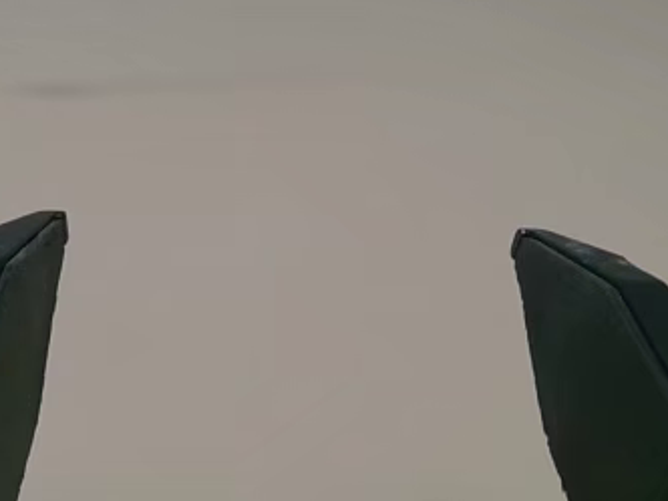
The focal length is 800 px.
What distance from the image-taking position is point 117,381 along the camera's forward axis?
24.1cm

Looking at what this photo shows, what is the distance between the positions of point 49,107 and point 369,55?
0.183 meters

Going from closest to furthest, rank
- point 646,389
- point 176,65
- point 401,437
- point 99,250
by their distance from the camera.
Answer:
point 646,389, point 401,437, point 99,250, point 176,65

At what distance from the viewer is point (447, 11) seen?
521mm

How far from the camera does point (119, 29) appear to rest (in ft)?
1.612

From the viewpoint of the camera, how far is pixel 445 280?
0.291m

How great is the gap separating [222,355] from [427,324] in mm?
69

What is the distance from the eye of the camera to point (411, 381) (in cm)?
24.9

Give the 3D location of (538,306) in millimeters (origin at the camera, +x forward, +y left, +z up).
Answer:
(117, -29, -8)

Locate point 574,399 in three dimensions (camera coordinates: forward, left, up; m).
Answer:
(0.106, -0.030, -0.019)

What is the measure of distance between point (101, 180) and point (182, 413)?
144 mm

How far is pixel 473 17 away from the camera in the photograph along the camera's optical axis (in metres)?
0.511

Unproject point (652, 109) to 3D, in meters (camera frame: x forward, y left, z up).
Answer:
(0.408, -0.155, 0.070)

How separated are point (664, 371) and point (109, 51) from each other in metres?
0.429

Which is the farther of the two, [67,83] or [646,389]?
[67,83]

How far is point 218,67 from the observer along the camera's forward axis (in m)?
0.443

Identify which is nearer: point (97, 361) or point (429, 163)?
point (97, 361)

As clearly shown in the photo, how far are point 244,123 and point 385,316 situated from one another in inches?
6.10

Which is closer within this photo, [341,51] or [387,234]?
[387,234]

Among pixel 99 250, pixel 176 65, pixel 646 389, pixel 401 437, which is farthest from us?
pixel 176 65

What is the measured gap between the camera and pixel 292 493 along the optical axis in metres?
0.213

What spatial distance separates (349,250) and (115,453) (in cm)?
12.2

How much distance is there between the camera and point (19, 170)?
343mm
